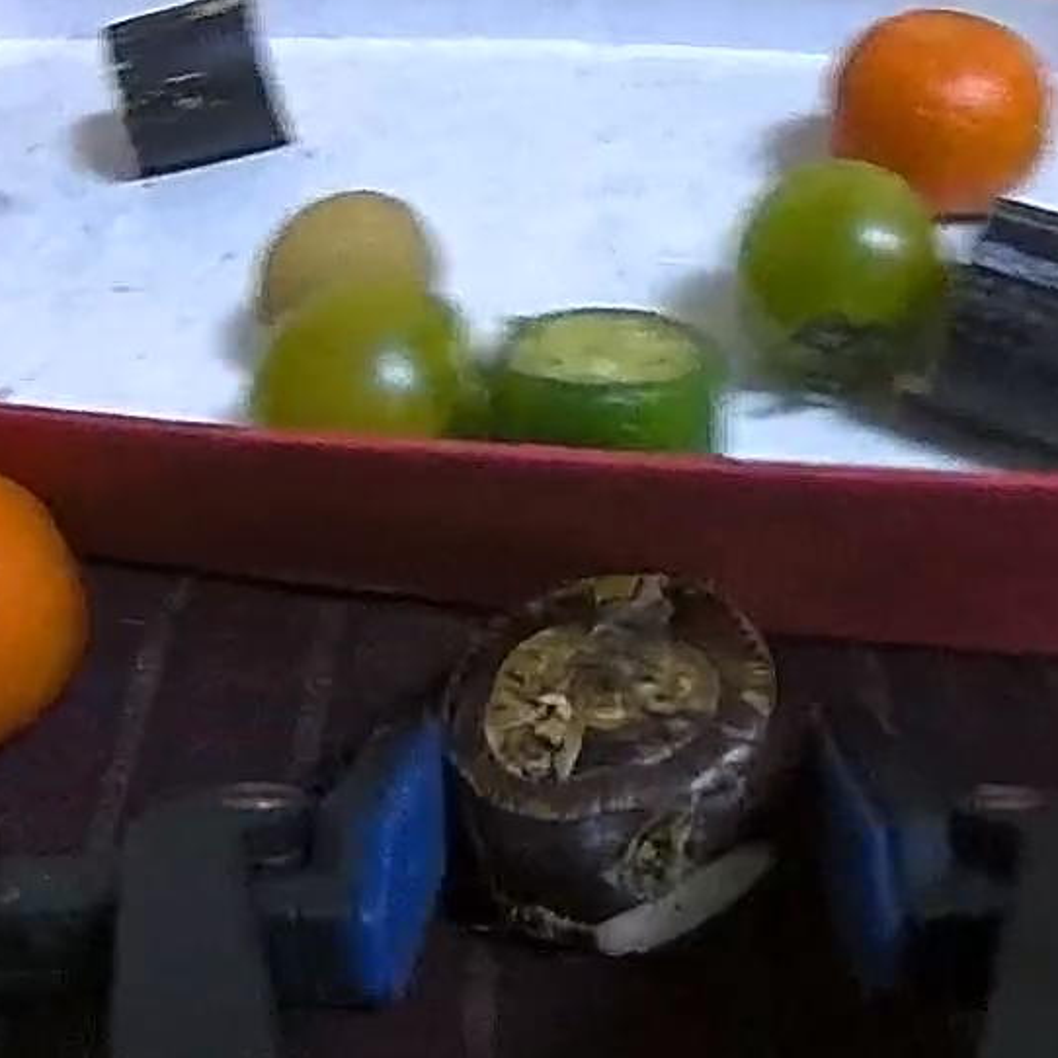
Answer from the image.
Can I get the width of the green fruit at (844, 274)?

31 mm

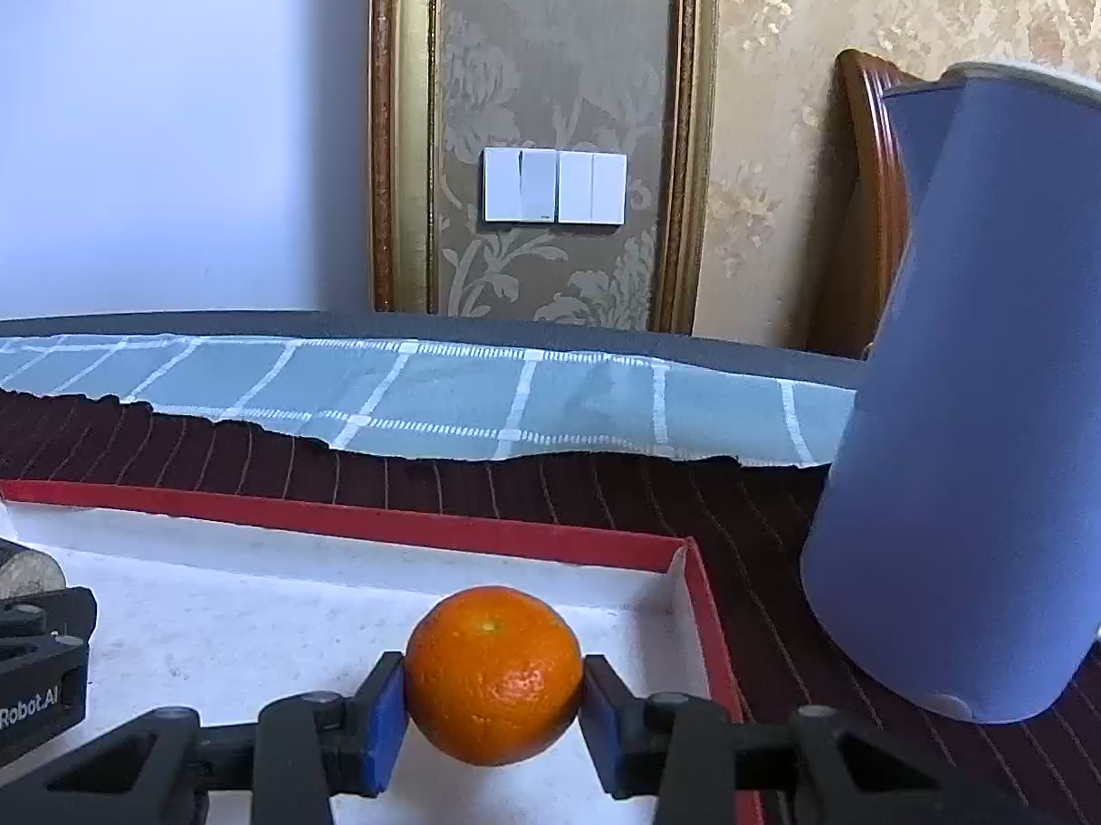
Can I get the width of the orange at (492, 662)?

35 mm

